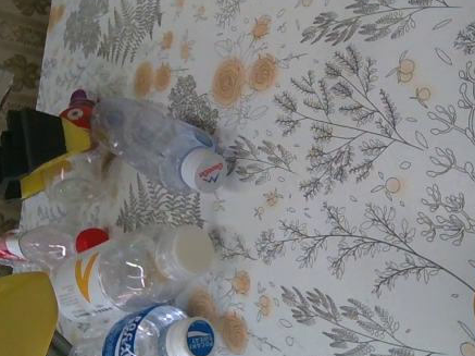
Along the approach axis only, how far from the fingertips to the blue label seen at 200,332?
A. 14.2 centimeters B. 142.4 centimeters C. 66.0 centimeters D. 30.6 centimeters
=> A
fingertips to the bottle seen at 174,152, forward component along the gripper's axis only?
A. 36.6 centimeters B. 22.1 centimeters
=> B
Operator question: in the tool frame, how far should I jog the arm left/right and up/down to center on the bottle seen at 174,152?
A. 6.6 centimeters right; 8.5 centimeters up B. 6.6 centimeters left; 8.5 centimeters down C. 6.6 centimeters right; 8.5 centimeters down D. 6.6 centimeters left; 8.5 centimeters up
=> B
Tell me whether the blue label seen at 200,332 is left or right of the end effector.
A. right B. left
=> B
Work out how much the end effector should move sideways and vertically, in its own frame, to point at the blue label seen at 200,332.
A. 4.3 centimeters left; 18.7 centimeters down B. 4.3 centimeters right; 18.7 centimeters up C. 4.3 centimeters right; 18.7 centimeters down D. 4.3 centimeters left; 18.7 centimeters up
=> A
